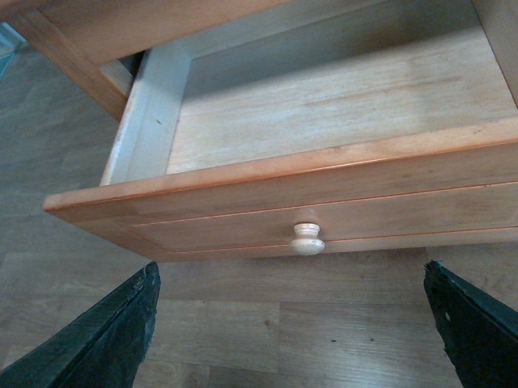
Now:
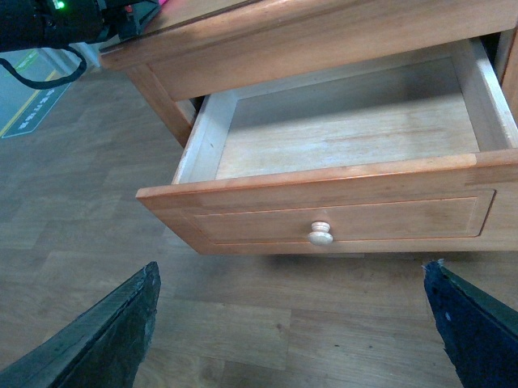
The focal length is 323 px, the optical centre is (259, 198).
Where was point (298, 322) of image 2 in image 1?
[288, 317]
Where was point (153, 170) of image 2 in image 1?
hidden
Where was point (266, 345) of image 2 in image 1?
[254, 345]
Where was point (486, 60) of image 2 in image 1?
out of view
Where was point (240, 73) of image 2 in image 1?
[177, 16]
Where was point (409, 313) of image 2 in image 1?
[412, 298]
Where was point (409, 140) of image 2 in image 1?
[416, 96]
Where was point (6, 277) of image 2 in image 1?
out of view
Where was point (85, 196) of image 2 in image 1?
[40, 188]
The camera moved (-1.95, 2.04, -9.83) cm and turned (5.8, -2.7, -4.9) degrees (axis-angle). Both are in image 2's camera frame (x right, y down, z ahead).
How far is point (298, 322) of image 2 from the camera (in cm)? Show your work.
Match in image 1: (288, 317)
Lens distortion: small
Without the rotation = (288, 317) rotated by (-5.8, 2.7, 4.9) degrees = (293, 359)
Disparity in y = 359 - 322 = 37 px
Pixels from centre = 359 - 198 = 161 px
Depth = (focal length · move down - pixels from centre · move ahead) / disparity = (323 · 2.04 - 161 · (-9.83)) / 37 = (658.92 - (-1582.63)) / 37 = 2241.55 / 37 = 60.6 cm
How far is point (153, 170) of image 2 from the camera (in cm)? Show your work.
Match in image 1: hidden, so can't triangulate
Depth by eye ≈ 104.2 cm
